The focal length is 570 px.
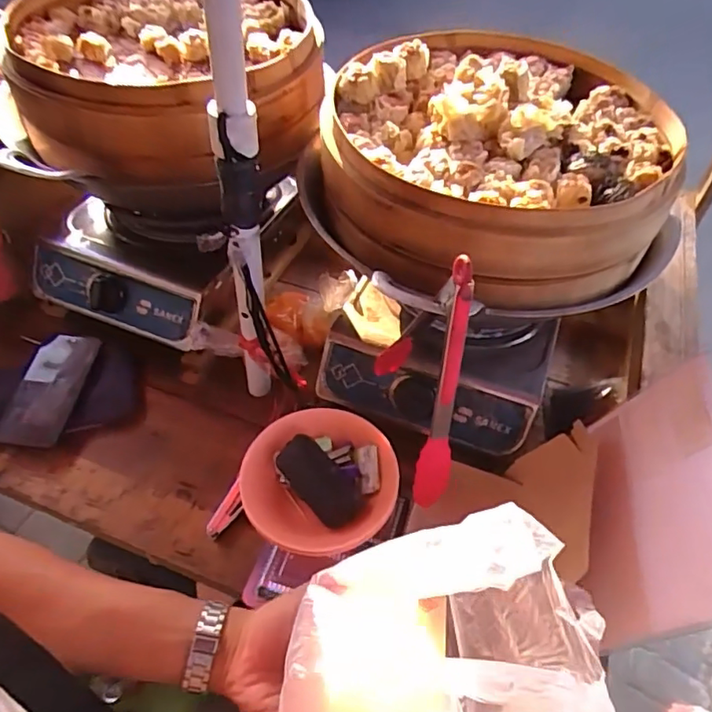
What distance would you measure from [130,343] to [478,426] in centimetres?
51.0

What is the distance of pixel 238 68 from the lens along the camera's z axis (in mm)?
461

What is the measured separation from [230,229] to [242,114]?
4.79 inches

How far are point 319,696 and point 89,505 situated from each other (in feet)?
1.622

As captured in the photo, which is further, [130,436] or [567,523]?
[130,436]

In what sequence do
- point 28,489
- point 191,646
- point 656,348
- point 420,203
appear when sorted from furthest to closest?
point 28,489 > point 656,348 > point 420,203 > point 191,646

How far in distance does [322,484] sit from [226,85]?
0.416 m

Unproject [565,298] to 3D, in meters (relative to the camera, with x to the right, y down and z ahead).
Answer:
(0.213, -0.059, 0.567)

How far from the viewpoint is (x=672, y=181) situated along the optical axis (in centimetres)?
54.1

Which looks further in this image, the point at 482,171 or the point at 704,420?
the point at 482,171

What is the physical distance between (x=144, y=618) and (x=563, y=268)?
46.8 centimetres

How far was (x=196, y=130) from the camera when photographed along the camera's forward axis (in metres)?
0.622

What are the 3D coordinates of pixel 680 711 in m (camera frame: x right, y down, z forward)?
(0.735, 0.805, 1.263)

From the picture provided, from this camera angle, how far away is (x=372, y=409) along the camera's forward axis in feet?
2.363

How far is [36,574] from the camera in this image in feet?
1.452

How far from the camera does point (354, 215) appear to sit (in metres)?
0.586

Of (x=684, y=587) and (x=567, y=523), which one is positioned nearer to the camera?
(x=684, y=587)

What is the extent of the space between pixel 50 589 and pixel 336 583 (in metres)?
0.222

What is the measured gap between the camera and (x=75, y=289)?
81.5 cm

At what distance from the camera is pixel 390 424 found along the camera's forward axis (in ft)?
2.354

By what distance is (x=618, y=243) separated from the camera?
1.753 ft

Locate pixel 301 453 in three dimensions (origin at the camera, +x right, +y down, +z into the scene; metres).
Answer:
(-0.062, 0.112, 0.654)

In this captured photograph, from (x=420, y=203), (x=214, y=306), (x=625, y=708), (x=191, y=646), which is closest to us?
(x=191, y=646)
